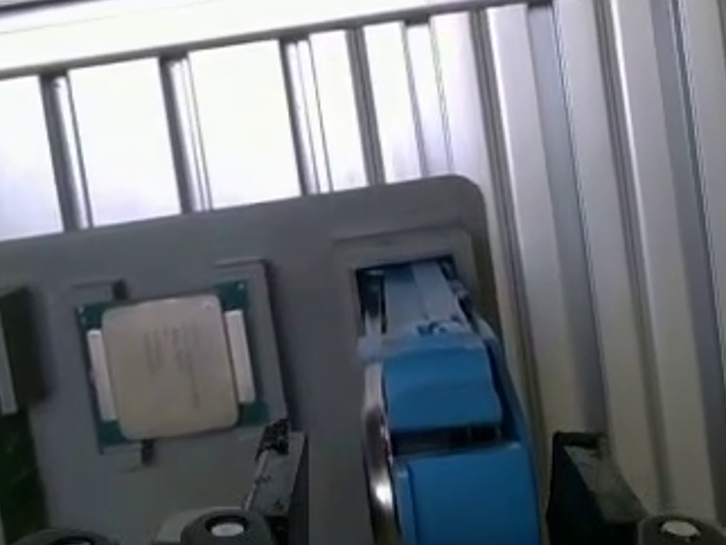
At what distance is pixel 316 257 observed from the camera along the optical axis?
282 mm

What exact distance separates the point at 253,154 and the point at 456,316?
0.427 feet

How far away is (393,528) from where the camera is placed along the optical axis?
142 mm

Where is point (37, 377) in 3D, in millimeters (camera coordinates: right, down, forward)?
(-101, 32, 280)

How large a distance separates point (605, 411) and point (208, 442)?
0.421ft

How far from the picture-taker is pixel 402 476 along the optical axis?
13.8 centimetres

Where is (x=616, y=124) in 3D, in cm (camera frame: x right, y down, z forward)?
(8.2, -4.8, 28.6)

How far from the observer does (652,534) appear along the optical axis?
0.360ft

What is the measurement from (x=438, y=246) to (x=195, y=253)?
0.250 ft

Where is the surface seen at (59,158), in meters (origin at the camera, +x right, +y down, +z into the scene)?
(-0.098, -0.037, 0.287)

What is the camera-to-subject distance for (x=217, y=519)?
115 mm

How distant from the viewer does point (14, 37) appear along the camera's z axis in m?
0.281

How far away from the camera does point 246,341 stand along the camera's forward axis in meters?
0.276

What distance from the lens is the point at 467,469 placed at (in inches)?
5.39

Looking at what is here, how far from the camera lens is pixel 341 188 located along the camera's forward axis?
28.6 centimetres

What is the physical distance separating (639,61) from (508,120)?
4.6cm

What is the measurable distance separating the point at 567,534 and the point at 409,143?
0.168m

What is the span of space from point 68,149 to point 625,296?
0.187 m
